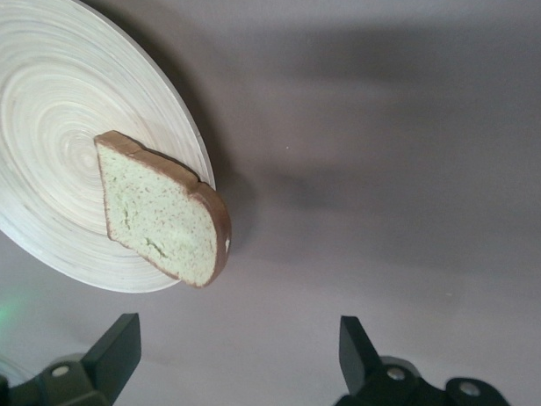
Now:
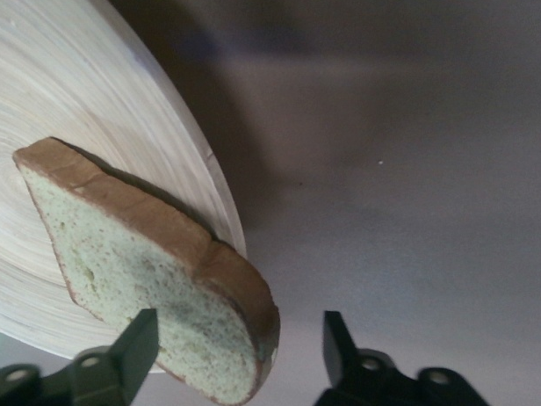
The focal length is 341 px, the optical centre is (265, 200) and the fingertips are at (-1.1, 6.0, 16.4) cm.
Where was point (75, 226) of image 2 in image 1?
[123, 178]
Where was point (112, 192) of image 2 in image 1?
[148, 157]
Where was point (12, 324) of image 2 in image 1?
[60, 262]
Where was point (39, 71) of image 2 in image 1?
[115, 94]
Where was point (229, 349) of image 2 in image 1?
[203, 238]
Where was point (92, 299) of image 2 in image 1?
[124, 231]
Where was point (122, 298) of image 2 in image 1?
[145, 222]
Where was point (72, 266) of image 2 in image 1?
[114, 208]
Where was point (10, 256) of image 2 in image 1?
[66, 211]
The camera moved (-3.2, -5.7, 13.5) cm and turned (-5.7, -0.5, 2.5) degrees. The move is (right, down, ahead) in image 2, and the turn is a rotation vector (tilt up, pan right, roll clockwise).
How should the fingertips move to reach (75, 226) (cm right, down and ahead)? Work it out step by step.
In image 1: (123, 178)
Lens distortion: small
Corrected for the turn = (123, 178) rotated by (5.7, 0.5, -2.5) degrees = (123, 150)
Shift in y = 150 - 226 = -76 px
Pixels from centre = 150 - 200 = -50 px
Depth = (focal length * move down - pixels from centre * move ahead) / shift = (341 * (-5.7) - (-50) * 13.5) / (-76) = (-1943.7 - (-675)) / (-76) = -1268.7 / (-76) = 16.7 cm
Right of the camera ≈ -9.5 cm
Down from the camera ≈ 1.3 cm
From the fingertips = (right, down, depth) - fingertips = (-9.5, 1.3, 16.7) - (-1.1, 6.0, 16.4) = (-8.4, -4.7, 0.3) cm
If I closed now, would that point be between the fingertips? no
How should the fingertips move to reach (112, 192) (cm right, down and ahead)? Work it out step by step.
In image 1: (148, 157)
Lens distortion: small
Corrected for the turn = (148, 157) rotated by (5.7, 0.5, -2.5) degrees = (147, 127)
Shift in y = 127 - 192 = -65 px
Pixels from centre = 127 - 200 = -73 px
Depth = (focal length * move down - pixels from centre * move ahead) / shift = (341 * (-5.7) - (-73) * 13.5) / (-65) = (-1943.7 - (-985.5)) / (-65) = -958.2 / (-65) = 14.7 cm
Right of the camera = (x - centre x) * depth / focal length = (112 - 265) * 14.7 / 341 = -6.6 cm
Down from the camera = (y - centre y) * depth / focal length = (192 - 200) * 14.7 / 341 = -0.3 cm
From the fingertips = (right, down, depth) - fingertips = (-6.6, -0.3, 14.7) - (-1.1, 6.0, 16.4) = (-5.5, -6.3, -1.7) cm
If I closed now, would that point be between the fingertips? no
